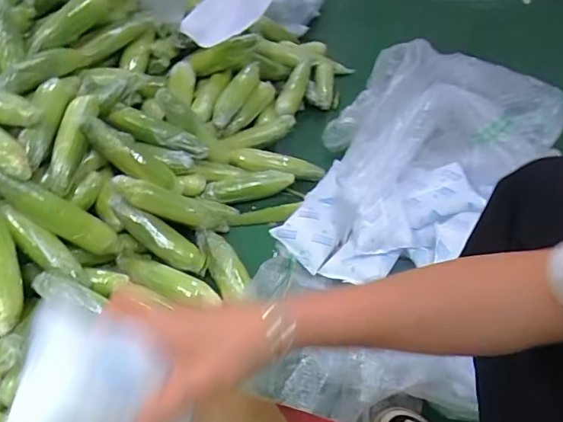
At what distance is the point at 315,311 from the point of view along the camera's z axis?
343mm

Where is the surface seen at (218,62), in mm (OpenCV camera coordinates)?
(-150, -351, 1082)

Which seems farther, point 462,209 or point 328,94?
point 328,94

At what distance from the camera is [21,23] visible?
90.2 centimetres

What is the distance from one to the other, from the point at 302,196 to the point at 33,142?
538 millimetres

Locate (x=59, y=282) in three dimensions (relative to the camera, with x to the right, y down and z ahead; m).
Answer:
(-0.358, 0.115, 0.733)

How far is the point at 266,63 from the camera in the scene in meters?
1.203

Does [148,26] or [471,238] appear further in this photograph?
[148,26]

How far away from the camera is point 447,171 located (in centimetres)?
91.0

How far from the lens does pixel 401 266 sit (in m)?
0.835

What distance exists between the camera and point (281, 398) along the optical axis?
683mm

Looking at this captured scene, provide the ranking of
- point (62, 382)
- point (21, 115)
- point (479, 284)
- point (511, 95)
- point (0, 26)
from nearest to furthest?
point (62, 382) → point (479, 284) → point (21, 115) → point (0, 26) → point (511, 95)

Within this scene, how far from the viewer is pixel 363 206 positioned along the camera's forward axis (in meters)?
0.824

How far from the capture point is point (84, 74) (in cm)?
92.3

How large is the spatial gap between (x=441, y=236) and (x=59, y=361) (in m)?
0.669

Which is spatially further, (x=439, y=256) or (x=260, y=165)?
(x=260, y=165)

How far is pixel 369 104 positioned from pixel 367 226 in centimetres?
36.4

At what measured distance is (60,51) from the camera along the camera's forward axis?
90.4cm

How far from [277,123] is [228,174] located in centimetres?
19.2

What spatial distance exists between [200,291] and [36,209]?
307 mm

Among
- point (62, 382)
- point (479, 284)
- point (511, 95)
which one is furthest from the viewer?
point (511, 95)

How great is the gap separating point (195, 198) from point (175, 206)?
0.242ft

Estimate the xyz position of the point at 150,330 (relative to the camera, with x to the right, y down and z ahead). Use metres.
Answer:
(-0.091, 0.084, 0.318)
